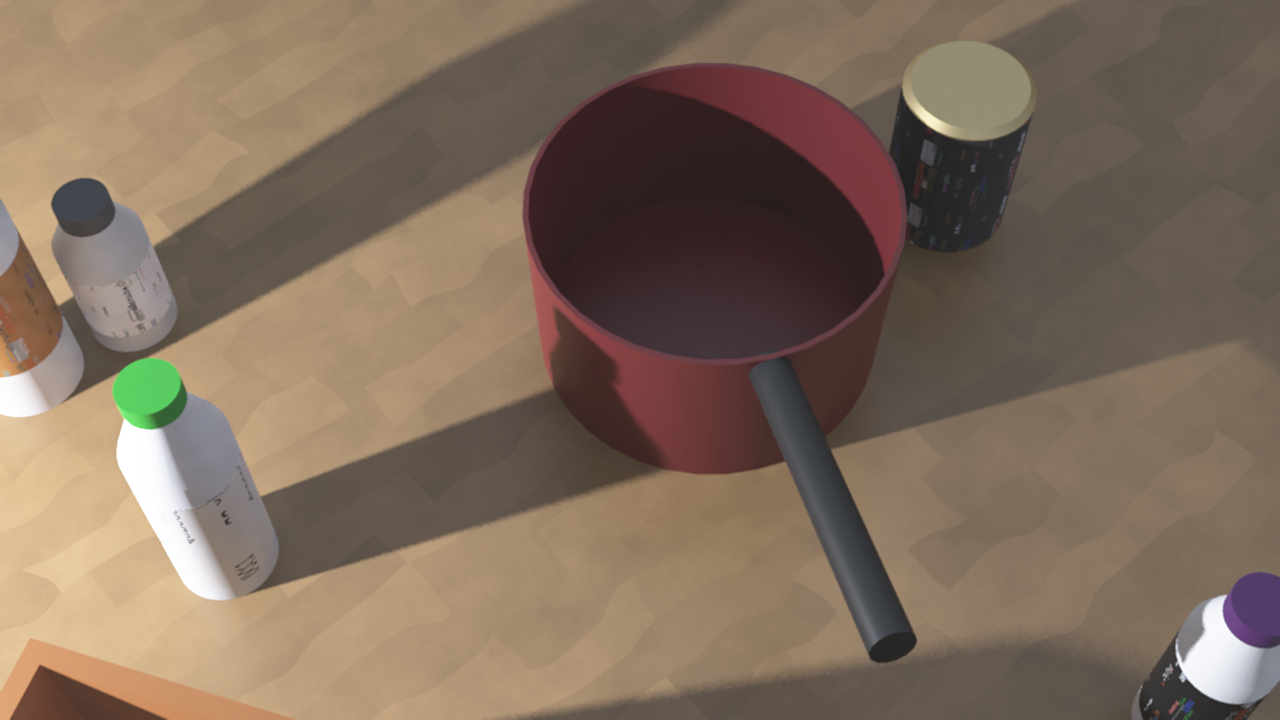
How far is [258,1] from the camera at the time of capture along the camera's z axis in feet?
3.567

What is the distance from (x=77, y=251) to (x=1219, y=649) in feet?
1.982

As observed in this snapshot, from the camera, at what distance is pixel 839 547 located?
71.3 centimetres

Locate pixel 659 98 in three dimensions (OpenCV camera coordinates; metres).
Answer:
(0.011, -0.147, 0.911)

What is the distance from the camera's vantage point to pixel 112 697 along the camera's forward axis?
0.655m

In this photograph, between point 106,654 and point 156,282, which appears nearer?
point 106,654

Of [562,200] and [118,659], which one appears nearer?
[118,659]

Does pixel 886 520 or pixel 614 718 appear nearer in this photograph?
pixel 614 718

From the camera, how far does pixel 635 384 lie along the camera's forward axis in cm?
82.2

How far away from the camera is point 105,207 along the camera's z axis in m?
0.854

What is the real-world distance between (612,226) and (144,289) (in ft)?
0.895

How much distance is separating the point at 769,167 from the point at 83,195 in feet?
1.260

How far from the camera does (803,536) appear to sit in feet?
2.842

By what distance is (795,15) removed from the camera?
1.078m

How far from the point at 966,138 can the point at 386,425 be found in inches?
14.02

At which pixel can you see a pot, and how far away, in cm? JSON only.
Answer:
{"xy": [723, 269], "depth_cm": 95.8}

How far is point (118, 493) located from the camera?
0.883 meters

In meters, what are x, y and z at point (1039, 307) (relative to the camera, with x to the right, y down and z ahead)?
(0.233, -0.031, 0.947)
